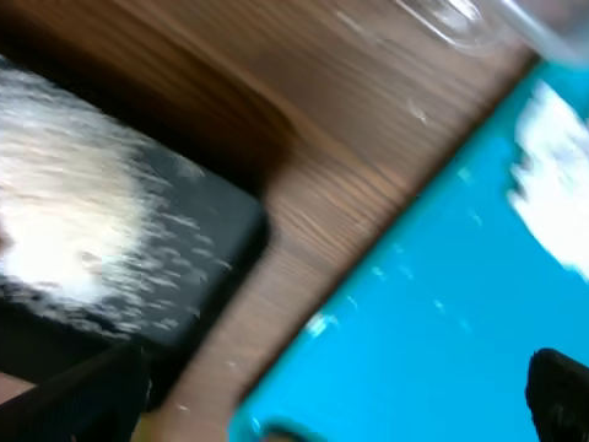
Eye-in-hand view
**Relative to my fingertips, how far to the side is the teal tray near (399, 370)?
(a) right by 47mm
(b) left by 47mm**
(a) right by 47mm

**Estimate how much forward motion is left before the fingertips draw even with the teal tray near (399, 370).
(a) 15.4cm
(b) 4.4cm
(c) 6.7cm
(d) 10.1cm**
(a) 15.4cm

